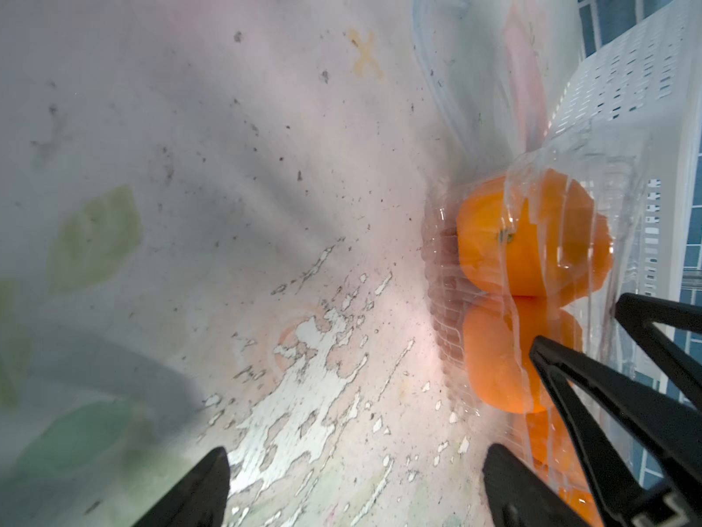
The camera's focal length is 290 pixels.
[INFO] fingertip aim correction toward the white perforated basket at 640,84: Right 24.9 cm, up 11.5 cm
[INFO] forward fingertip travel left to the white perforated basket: 24.2 cm
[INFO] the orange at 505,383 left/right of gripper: Right
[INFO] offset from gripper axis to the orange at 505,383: Right 8.4 cm, down 3.6 cm
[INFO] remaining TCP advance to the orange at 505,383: 6.3 cm
